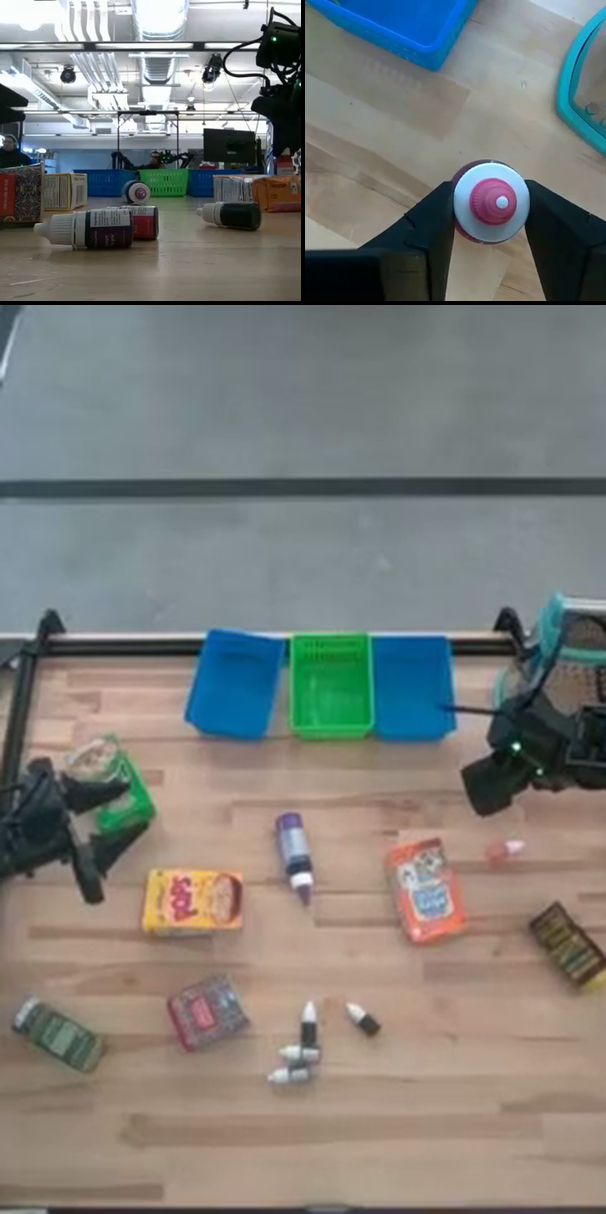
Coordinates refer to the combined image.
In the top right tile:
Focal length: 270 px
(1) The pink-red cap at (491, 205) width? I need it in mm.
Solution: 16mm
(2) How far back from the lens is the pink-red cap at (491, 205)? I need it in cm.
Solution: 9.0cm
